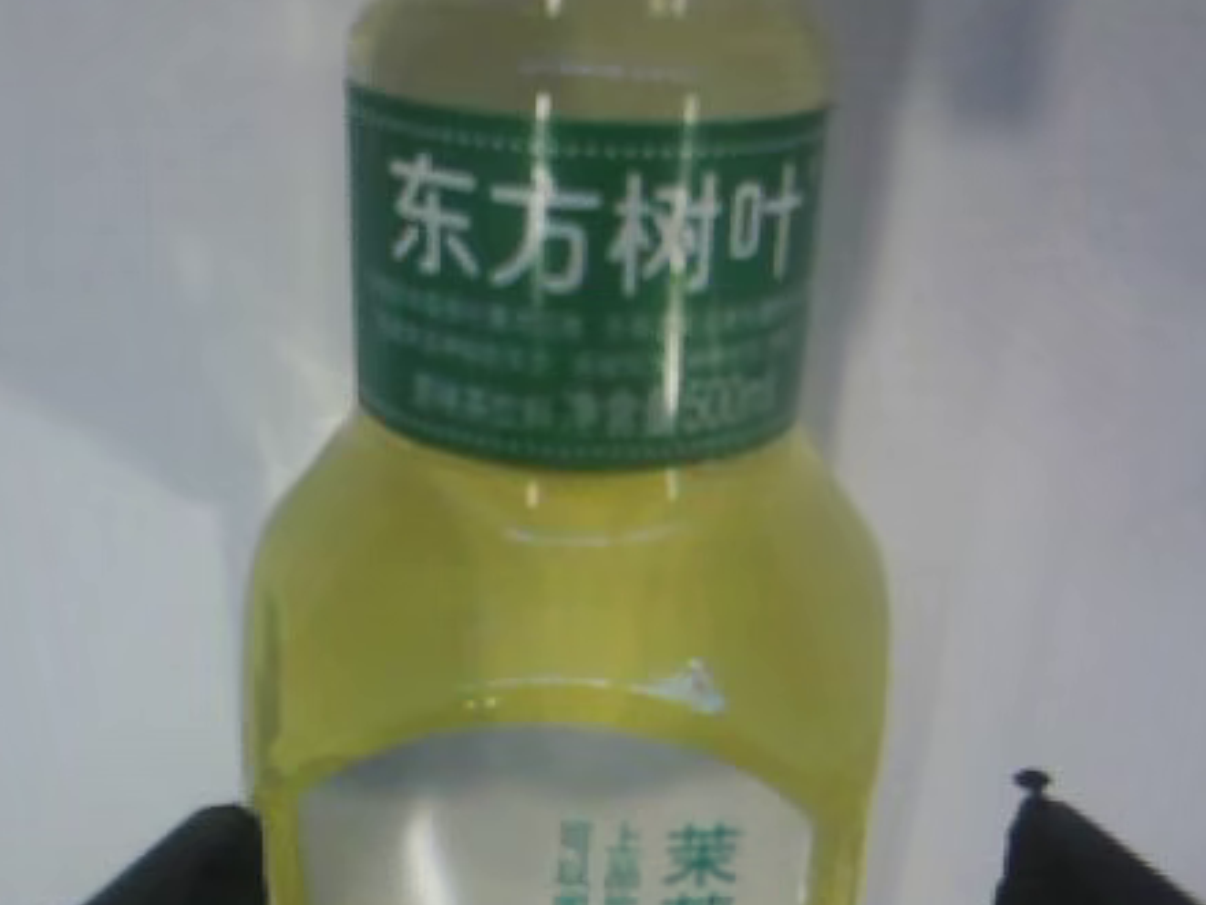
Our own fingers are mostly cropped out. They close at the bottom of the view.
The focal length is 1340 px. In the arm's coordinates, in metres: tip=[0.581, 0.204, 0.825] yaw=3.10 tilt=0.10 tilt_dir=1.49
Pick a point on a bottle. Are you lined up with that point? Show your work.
Bottle: pixel (564, 638)
Going straight down, the gripper lands at: (629, 900)
Error right in the picture ≈ -0.005 m
Error up in the picture ≈ 0.028 m
Picture right, in the arm's axes = (cos(yaw), sin(yaw)) = (cos(3.10), sin(3.10)) = (-0.999, 0.042)
Picture up, in the arm's axes = (-sin(yaw), cos(yaw)) = (-0.042, -0.999)
Move = error right × picture right + error up × picture up = -0.005 × (-0.999, 0.042) + 0.028 × (-0.042, -0.999) = (0.004, -0.028) m
New position = tip + move = (0.581, 0.204) + (0.004, -0.028) = (0.585, 0.176) m
Distance to move = √(0.004² + (-0.028)²) = 0.028 m
Lined up (within 0.02 m)? 0.028 ≥ 0.02, so no
